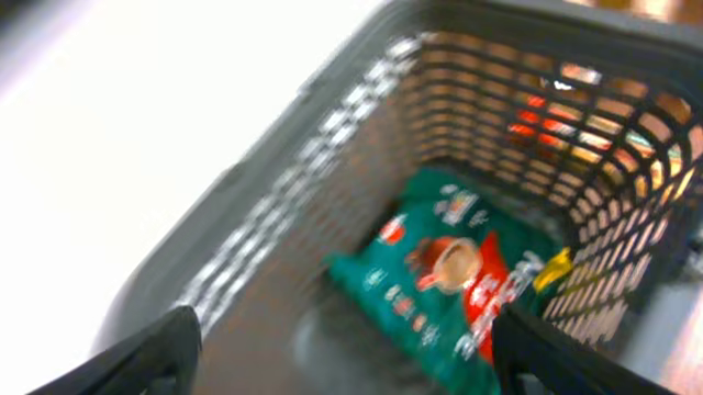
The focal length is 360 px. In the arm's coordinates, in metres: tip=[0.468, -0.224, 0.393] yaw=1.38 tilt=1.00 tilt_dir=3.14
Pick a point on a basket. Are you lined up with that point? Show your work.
Basket: at (533, 93)
Going straight down, the gripper lands at: (434, 380)
Error right in the image ~ 0.130 m
Error up in the image ~ 0.247 m
Image right, in the arm's axes = (cos(yaw), sin(yaw)) = (cos(1.38), sin(1.38)) = (0.190, 0.982)
Image up, in the arm's axes = (-sin(yaw), cos(yaw)) = (-0.982, 0.190)
Move = error right * image right + error up * image up = 0.130 * (0.190, 0.982) + 0.247 * (-0.982, 0.190) = (-0.218, 0.175) m
Goal = tip + move = (0.468, -0.224) + (-0.218, 0.175) = (0.250, -0.049) m
Distance to move = sqrt((-0.218)**2 + 0.175**2) = 0.280 m
Lined up (within 0.02 m)? 0.280 >= 0.02, so no
